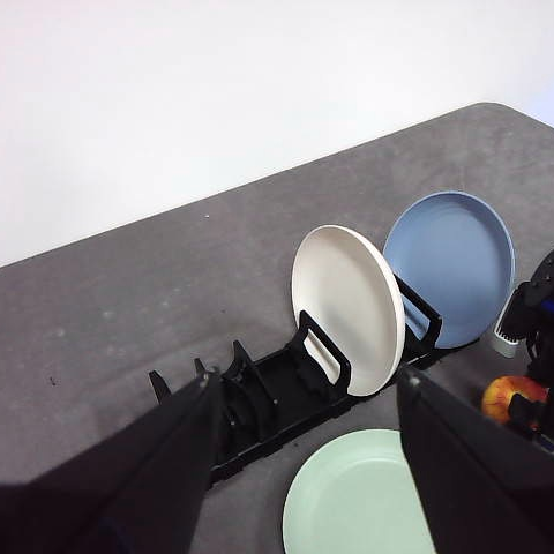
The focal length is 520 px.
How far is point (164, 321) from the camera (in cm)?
74.5
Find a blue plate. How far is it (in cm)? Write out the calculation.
Position in the image: (448, 247)
Edge pixels: (420, 199), (491, 321)
Size in pixels = √((491 - 420)² + (321 - 199)²) = 141 px
Actual size ≈ 17.9 cm
Depth = focal length · actual size / size in pixels = 520 · 17.9 / 141 = 66.0 cm
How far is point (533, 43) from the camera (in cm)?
116.7
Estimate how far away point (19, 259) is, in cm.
85.6
